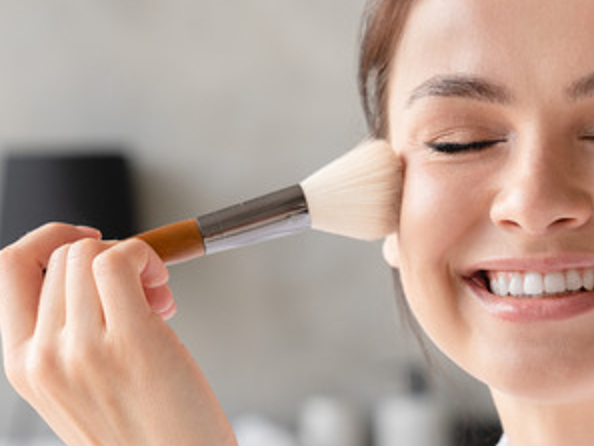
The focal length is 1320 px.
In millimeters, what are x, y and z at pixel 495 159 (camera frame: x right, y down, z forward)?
(122, -39, 810)

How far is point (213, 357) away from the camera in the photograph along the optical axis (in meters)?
2.60

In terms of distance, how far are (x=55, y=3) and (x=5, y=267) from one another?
6.42 feet

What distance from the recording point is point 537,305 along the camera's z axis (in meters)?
0.79

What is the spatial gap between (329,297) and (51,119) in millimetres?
665

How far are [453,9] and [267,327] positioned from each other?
179 cm

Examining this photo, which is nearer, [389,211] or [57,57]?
[389,211]

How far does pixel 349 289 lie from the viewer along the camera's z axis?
2.58 meters

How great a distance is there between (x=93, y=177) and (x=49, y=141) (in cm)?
21

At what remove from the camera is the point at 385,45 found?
0.94 metres

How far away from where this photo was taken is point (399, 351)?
8.30 ft

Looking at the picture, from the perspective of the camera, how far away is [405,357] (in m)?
2.52

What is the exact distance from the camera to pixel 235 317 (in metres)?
2.61

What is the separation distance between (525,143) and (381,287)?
70.1 inches

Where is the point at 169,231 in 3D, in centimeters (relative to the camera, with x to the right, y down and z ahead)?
(-8, 1, 85)

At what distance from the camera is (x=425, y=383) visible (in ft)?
7.72

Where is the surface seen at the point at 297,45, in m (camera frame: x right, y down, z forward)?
(0.00, -0.35, 2.63)

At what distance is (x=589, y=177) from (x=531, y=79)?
0.23 feet

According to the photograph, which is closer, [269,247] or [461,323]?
[461,323]

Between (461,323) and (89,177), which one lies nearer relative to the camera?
(461,323)

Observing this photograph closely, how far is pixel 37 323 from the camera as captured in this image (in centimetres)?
80
